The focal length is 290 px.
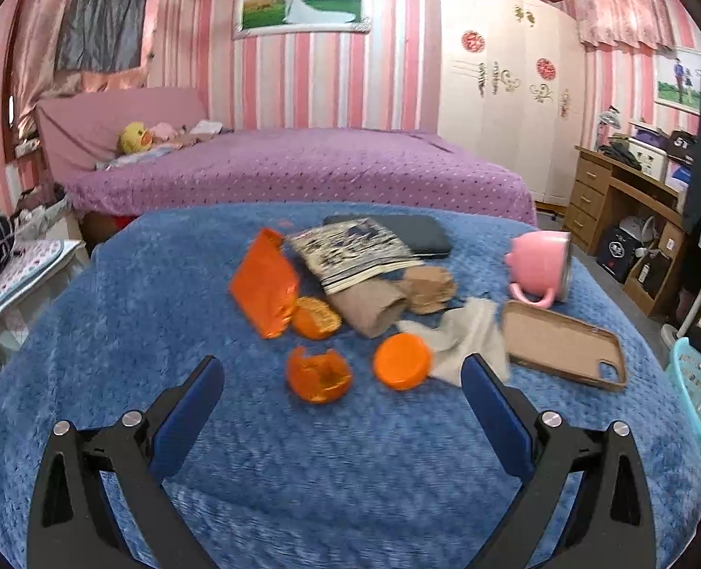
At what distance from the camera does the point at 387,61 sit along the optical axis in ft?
7.09

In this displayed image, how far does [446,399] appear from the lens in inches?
7.12

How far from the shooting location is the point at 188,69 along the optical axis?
6.556ft

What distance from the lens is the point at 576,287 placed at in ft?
0.94

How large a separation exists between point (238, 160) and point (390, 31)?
2.32 meters

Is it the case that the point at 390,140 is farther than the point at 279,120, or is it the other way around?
the point at 279,120

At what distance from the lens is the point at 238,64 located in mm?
2104

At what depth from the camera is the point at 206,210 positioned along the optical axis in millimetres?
408

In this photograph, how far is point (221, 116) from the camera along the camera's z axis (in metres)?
2.41

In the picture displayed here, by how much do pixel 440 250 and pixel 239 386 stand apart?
0.863 ft

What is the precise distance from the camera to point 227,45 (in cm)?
196.1

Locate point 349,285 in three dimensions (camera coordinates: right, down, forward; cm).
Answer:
(-0.1, 0.1, 23.2)

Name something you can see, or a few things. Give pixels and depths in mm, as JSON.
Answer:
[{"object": "cup", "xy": [541, 265], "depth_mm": 255}, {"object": "blue desk", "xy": [293, 473], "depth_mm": 137}]

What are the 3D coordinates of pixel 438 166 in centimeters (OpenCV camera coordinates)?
(31.6, -41.9, 94.3)

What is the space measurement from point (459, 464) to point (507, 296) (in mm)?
200

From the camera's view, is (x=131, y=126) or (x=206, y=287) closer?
(x=206, y=287)

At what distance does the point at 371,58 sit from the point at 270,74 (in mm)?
981

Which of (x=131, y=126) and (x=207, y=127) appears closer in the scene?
(x=131, y=126)
